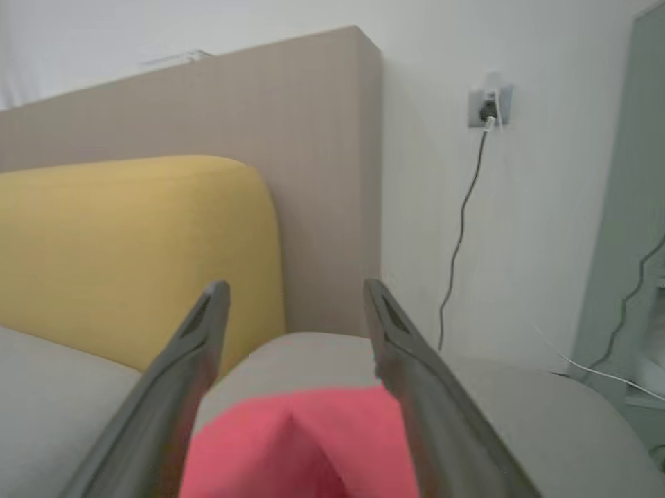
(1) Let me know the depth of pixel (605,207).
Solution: Around 80 centimeters.
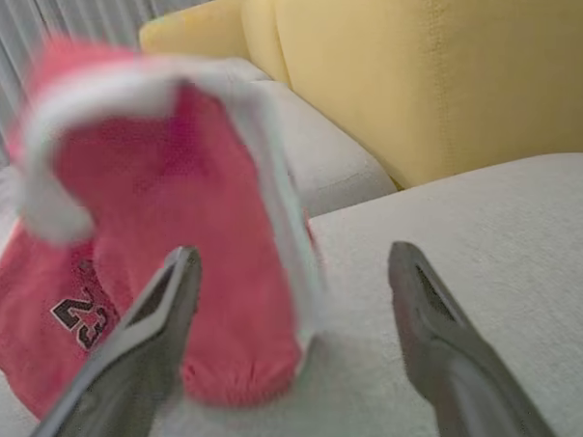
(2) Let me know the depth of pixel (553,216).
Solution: Around 37 centimeters.
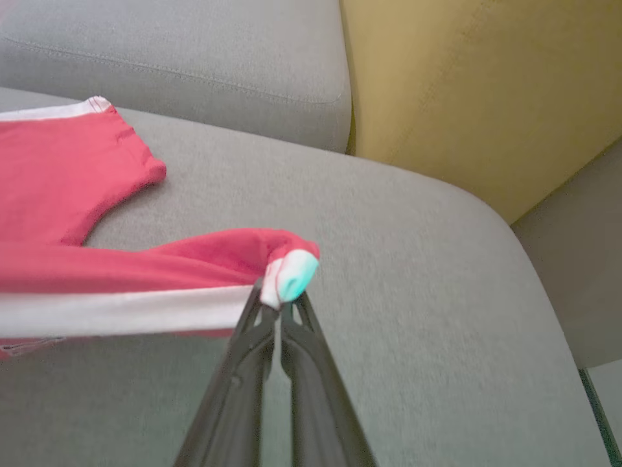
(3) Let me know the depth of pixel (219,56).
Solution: Around 49 centimeters.
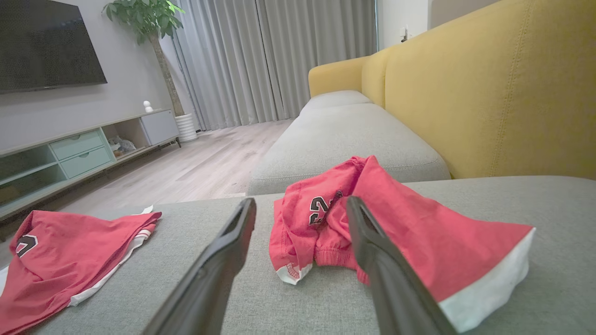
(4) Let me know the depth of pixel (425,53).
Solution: Around 77 centimeters.
